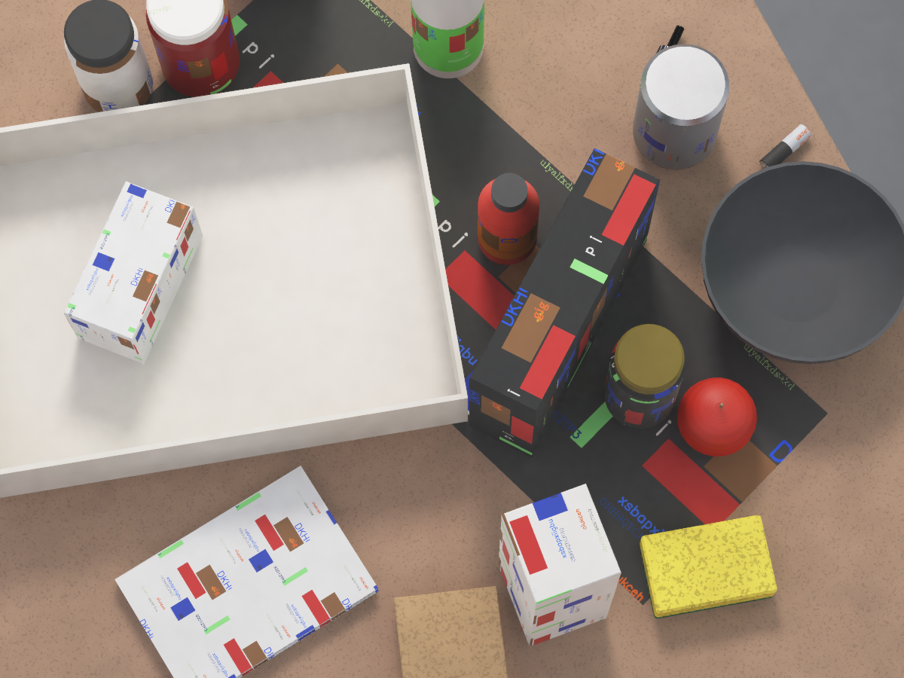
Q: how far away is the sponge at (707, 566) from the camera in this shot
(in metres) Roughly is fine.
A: 1.9
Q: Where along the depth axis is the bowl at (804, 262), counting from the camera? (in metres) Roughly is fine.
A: 2.0
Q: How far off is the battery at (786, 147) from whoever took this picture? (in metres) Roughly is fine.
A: 2.0
